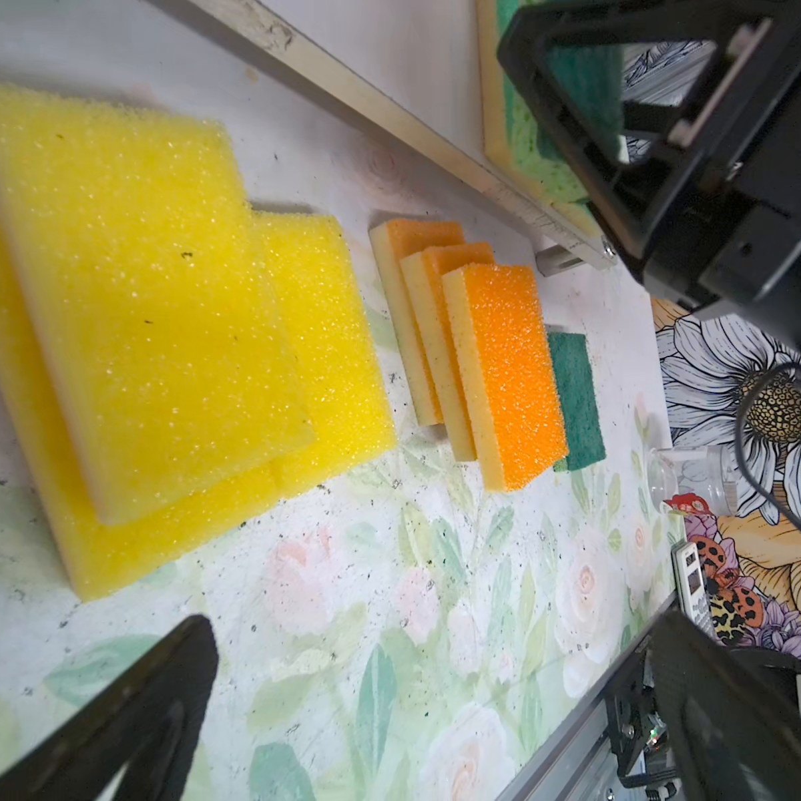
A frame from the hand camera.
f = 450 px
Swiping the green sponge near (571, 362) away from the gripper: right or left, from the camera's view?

Right.

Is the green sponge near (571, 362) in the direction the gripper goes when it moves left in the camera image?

No.

